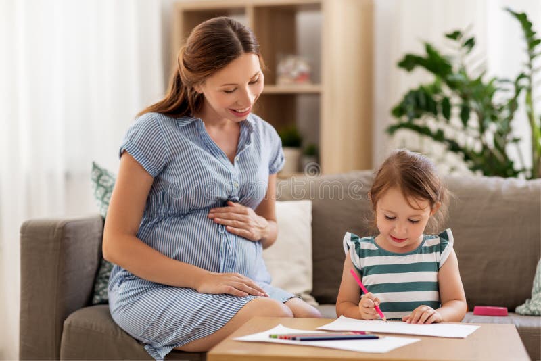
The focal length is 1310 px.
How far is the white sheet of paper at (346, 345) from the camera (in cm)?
255.0
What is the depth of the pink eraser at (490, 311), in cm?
350.9
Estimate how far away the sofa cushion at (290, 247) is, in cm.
376.9
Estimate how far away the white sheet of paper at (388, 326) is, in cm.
268.8
